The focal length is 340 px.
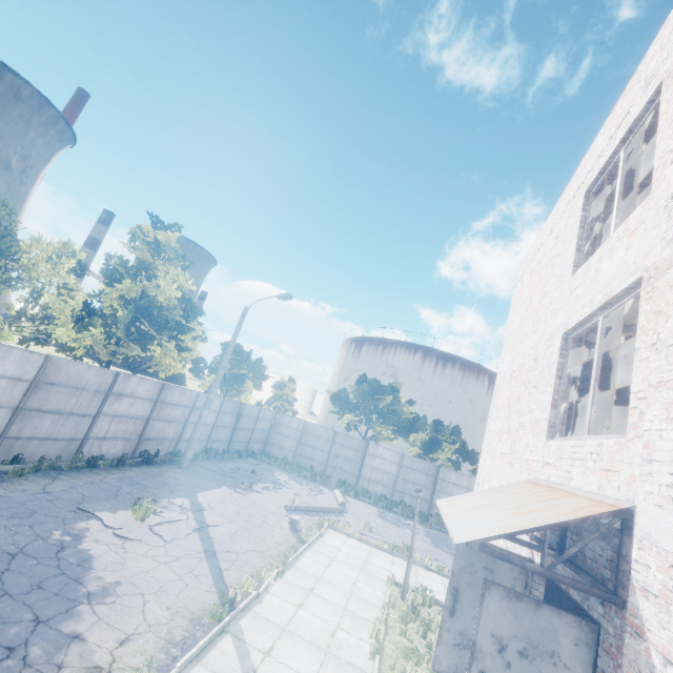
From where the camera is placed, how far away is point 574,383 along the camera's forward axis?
8898mm

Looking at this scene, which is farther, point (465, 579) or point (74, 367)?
point (74, 367)

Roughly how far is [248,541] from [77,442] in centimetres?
780

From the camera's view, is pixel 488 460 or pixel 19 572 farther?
pixel 488 460

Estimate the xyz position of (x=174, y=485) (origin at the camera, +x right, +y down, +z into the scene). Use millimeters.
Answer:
(-6839, 6263, 14164)

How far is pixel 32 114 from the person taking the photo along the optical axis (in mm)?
62156

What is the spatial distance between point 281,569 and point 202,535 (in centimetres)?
276

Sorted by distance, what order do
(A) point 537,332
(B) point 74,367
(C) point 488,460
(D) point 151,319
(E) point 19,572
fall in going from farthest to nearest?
(D) point 151,319 > (B) point 74,367 > (C) point 488,460 > (A) point 537,332 > (E) point 19,572

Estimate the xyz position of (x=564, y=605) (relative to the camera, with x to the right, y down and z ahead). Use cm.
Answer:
(675, 797, 998)

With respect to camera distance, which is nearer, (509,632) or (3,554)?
(509,632)

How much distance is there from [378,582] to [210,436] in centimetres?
1425

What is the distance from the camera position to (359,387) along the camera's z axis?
98.7 ft

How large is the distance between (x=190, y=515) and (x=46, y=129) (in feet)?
287

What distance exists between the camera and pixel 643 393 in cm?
388

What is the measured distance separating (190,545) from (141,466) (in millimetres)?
7257

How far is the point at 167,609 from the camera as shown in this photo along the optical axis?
683cm

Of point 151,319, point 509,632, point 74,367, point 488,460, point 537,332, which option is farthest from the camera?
point 151,319

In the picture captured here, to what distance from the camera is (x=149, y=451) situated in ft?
55.2

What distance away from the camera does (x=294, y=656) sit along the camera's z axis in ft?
21.9

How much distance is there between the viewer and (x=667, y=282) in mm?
3602

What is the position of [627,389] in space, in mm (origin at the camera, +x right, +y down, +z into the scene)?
(7311, 1335, 8461)

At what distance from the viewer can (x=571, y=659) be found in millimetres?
3598

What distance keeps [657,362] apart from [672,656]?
2440 millimetres
